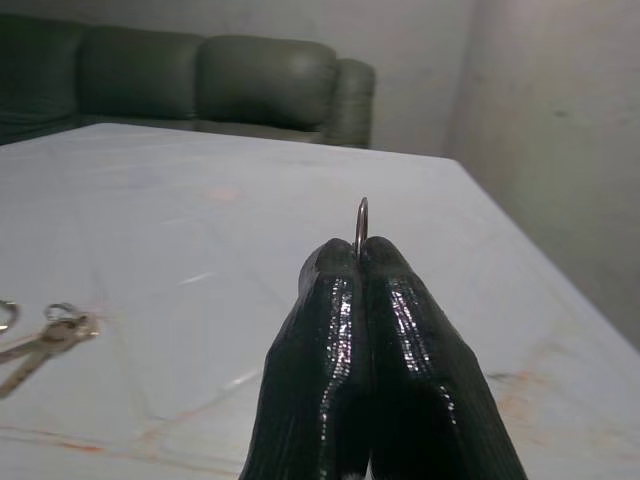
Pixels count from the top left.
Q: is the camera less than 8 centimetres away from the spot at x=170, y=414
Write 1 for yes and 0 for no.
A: 0
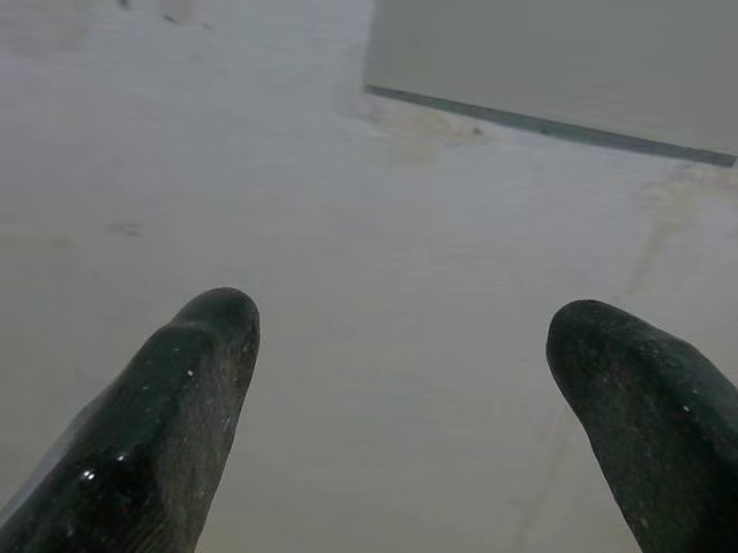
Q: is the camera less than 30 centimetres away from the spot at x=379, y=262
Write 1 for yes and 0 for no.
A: 0
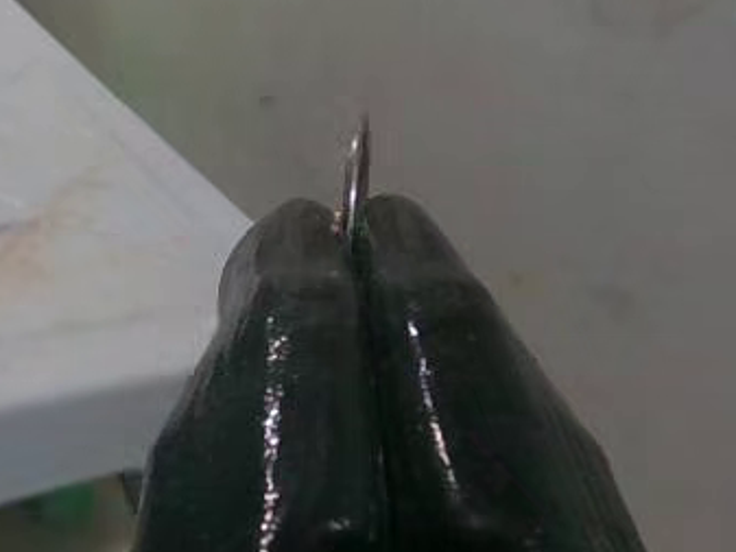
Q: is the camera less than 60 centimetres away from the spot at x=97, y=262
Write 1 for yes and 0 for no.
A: 1
